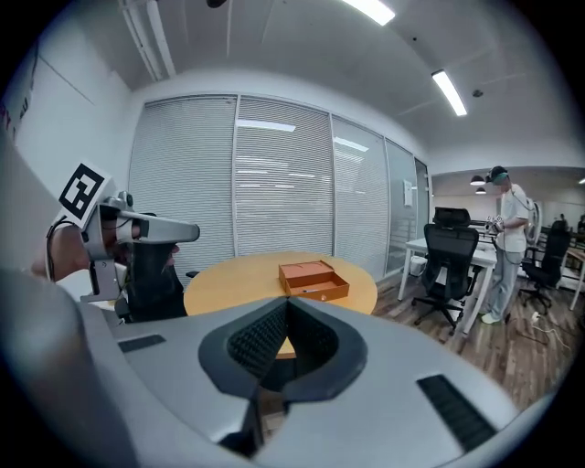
pixel 348,260 z-depth = 1.73 m
camera-to-pixel 360,250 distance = 1.79 m
closer to camera (pixel 278,214 vs pixel 250,292) = Pixel 250,292
depth reading for pixel 350,150 = 1.58 m
pixel 372,247 vs pixel 239,218 depth delta = 0.63 m
